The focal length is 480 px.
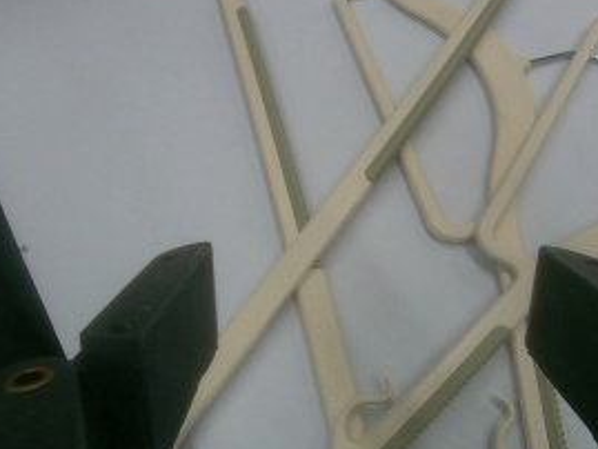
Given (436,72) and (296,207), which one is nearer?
(296,207)

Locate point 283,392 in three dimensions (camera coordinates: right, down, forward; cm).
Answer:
(-0.5, 6.0, 17.2)

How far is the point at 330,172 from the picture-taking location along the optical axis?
8.29 inches

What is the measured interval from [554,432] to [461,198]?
0.094 m

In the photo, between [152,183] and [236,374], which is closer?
[236,374]

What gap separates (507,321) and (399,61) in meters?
0.133

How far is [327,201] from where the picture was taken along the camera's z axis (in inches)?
7.87

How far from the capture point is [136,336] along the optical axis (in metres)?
0.068

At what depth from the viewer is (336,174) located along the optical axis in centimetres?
21.0

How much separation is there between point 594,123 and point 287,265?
0.152m

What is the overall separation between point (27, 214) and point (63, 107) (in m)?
0.057

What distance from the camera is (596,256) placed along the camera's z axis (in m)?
0.182

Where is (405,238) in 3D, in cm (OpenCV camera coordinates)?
(4.4, 0.6, 19.4)

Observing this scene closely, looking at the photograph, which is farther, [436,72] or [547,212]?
[436,72]

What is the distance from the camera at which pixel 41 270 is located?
20.2cm

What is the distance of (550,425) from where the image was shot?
0.156m

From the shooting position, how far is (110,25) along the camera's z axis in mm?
261

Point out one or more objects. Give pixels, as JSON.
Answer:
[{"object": "overlapping hangers", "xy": [414, 116]}]
